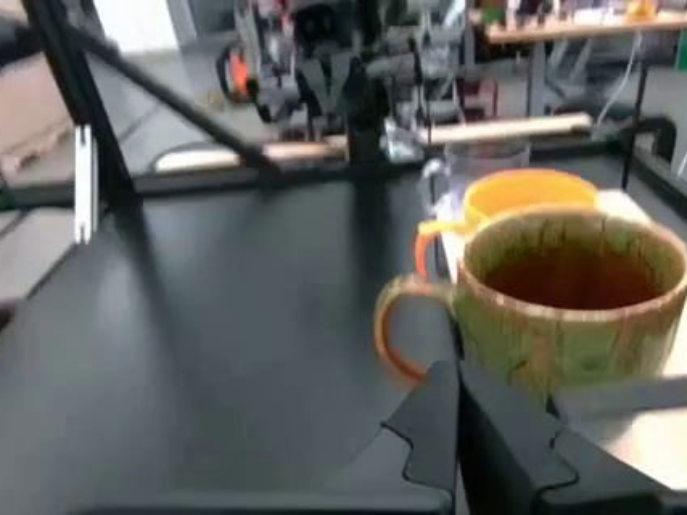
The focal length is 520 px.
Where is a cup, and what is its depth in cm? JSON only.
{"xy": [509, 190], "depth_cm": 36.0}
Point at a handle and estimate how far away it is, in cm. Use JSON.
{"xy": [406, 287], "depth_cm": 25.5}
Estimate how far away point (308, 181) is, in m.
0.747
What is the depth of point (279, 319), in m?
0.479
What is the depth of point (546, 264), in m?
0.273
